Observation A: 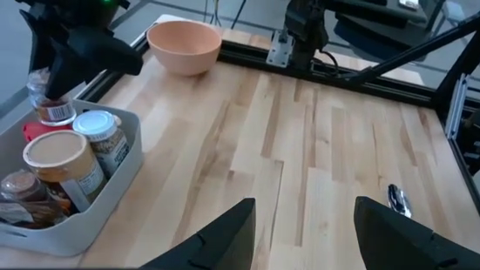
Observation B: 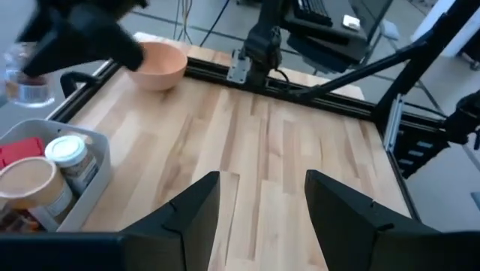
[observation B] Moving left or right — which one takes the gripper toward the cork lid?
left
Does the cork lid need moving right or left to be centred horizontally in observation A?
right
